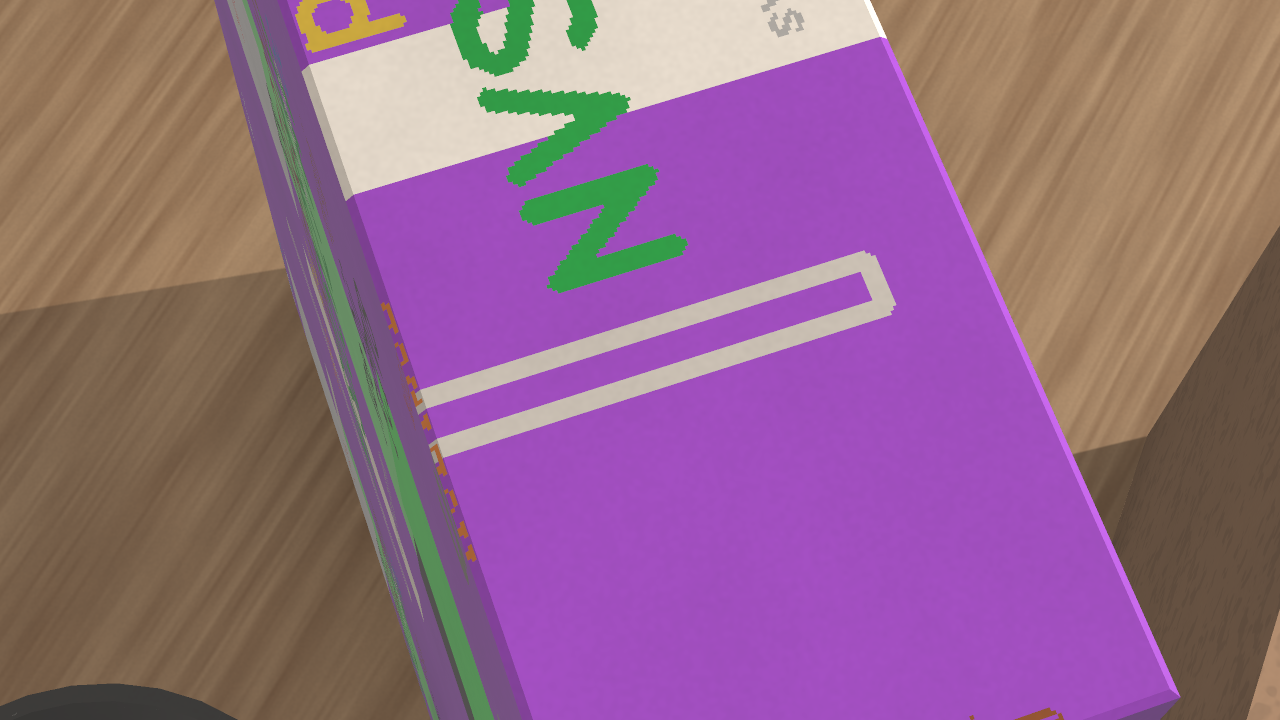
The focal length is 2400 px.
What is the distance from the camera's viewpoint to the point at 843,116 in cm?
21.7

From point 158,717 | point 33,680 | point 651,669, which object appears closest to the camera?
point 651,669

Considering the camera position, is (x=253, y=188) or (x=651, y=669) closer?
(x=651, y=669)

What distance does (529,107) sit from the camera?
0.22 m

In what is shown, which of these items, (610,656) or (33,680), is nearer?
(610,656)

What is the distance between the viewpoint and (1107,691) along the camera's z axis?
197mm

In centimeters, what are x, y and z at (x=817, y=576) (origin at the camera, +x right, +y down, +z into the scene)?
(1.5, 1.8, 20.0)

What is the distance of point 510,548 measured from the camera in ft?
0.66

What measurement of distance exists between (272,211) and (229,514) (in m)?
0.08

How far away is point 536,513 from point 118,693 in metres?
0.21

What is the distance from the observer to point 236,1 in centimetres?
32.1

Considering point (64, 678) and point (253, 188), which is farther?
point (253, 188)

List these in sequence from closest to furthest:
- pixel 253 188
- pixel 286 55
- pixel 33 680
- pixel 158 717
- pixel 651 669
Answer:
1. pixel 651 669
2. pixel 286 55
3. pixel 158 717
4. pixel 33 680
5. pixel 253 188

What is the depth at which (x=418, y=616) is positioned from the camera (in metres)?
0.37

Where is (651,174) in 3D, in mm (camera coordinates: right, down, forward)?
(1, -17, 214)

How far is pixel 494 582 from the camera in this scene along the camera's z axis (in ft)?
0.65

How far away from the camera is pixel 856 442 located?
20.5 cm

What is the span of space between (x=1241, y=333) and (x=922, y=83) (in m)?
0.15

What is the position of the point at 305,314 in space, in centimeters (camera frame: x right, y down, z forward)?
(-6.7, -0.9, 48.0)

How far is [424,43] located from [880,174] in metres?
0.04

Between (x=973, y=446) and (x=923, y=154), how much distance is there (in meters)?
0.03

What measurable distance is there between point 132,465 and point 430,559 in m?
0.27

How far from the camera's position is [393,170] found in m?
0.21
